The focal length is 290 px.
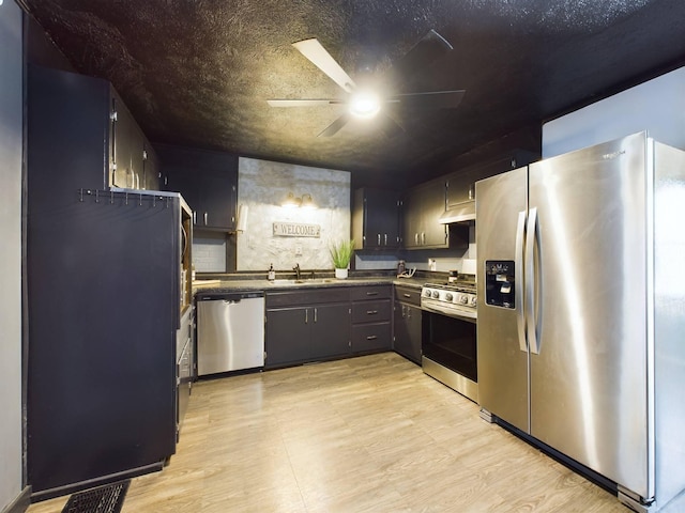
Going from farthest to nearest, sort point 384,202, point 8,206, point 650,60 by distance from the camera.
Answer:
point 384,202, point 650,60, point 8,206

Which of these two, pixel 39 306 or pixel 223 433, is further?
pixel 223 433

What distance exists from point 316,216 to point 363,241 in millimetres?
758

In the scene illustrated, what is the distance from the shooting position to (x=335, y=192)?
420 centimetres

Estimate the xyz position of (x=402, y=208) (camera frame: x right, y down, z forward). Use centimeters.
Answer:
(91, -72, 430)

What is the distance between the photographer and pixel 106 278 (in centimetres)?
161

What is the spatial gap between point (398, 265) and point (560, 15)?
3401mm

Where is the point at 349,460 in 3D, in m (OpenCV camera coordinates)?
(0.04, 1.27, 1.78)

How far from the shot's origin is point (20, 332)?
1439mm

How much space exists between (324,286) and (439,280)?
1533 mm

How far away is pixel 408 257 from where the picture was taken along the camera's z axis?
4629 mm

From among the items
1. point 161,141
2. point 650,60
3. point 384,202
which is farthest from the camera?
point 384,202

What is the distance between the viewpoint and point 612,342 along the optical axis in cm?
146

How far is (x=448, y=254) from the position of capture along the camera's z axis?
12.6ft

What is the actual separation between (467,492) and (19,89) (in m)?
3.09

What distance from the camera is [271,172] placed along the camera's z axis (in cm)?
380

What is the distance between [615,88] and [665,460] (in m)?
2.38

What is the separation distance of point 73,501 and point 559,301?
2842 mm

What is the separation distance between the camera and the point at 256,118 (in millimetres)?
2600

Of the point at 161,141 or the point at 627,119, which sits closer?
the point at 627,119

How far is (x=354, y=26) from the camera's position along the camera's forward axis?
1.55 metres

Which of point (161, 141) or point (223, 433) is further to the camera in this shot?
point (161, 141)

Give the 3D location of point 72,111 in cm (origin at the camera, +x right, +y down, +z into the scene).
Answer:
(-145, -78, 154)
